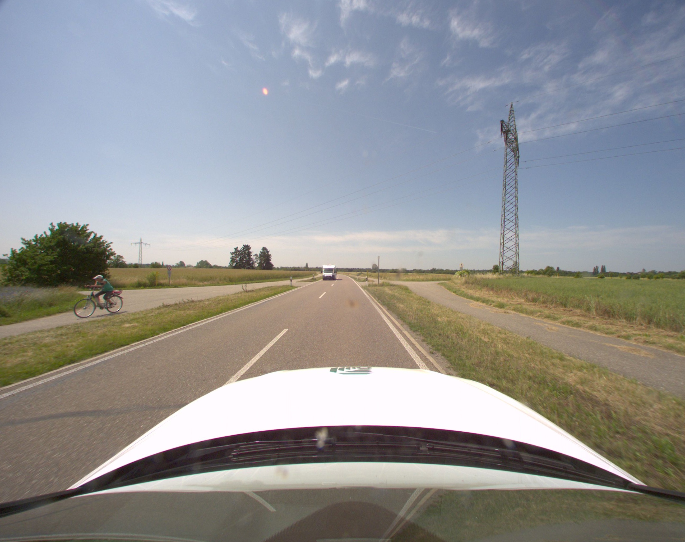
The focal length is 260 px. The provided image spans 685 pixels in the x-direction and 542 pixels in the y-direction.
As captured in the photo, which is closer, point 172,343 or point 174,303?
point 172,343

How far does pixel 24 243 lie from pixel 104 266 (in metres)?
5.97

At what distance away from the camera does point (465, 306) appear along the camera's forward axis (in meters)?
11.8

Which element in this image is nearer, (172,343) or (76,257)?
(172,343)

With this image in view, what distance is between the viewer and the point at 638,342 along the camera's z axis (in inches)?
236

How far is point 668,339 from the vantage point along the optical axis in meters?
6.07

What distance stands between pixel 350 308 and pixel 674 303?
11.0 m

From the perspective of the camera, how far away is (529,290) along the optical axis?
45.5ft

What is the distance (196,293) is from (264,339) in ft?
58.5

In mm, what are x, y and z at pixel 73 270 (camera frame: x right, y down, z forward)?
(-28405, 67, 26632)

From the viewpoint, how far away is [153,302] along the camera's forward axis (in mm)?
14510

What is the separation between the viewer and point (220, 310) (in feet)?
33.3

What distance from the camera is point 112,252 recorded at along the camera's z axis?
93.9ft

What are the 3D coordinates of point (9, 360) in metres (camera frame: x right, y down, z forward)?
(-6.12, 1.62, 4.65)

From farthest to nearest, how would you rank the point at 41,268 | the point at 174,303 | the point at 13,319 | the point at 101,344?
the point at 41,268
the point at 174,303
the point at 13,319
the point at 101,344

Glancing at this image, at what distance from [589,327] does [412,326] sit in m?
5.24

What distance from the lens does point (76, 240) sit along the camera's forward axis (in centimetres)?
2620

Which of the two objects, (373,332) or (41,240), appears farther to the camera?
(41,240)

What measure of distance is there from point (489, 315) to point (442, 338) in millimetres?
4836

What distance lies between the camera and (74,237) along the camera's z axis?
26.6 m

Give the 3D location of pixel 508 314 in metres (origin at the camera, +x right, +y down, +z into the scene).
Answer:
(6.18, 1.69, 9.85)

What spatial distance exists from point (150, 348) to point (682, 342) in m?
11.5

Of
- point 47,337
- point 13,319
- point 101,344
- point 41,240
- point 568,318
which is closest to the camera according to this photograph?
point 101,344
